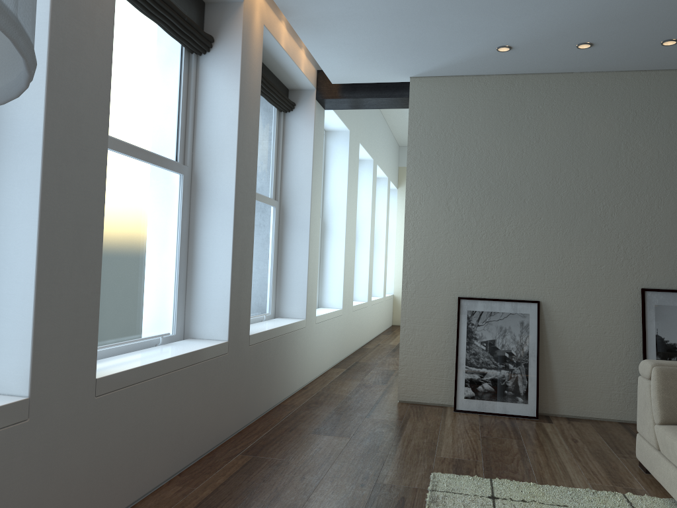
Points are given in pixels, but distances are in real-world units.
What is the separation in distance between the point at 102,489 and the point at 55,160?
57.4 inches

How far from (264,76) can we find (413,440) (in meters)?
3.20

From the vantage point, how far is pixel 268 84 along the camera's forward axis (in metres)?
5.18

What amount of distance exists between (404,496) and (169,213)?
2215 millimetres

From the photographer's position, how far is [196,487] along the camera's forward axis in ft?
10.3

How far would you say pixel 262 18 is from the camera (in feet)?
14.3

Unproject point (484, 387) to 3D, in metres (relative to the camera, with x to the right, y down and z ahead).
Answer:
(1.26, 1.16, 5.06)

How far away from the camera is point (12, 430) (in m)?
2.07

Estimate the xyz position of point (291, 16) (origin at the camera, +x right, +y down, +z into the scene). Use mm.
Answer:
(-336, -1712, 4224)

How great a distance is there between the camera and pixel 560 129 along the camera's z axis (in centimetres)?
514

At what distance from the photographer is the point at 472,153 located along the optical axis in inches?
208

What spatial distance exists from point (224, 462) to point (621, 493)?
2.29 meters

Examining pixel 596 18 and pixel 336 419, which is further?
pixel 336 419

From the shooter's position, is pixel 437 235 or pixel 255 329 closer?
pixel 255 329

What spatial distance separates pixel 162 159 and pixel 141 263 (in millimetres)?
677

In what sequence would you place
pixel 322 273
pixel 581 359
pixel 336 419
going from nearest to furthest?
pixel 336 419 → pixel 581 359 → pixel 322 273

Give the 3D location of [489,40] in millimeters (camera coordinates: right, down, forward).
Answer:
(1163, -1641, 4513)

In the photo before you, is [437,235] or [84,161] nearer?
[84,161]

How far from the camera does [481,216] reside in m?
5.26

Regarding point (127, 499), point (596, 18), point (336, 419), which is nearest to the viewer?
point (127, 499)

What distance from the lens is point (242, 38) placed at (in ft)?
13.1

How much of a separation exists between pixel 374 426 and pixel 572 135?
119 inches

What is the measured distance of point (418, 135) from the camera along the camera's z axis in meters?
5.40
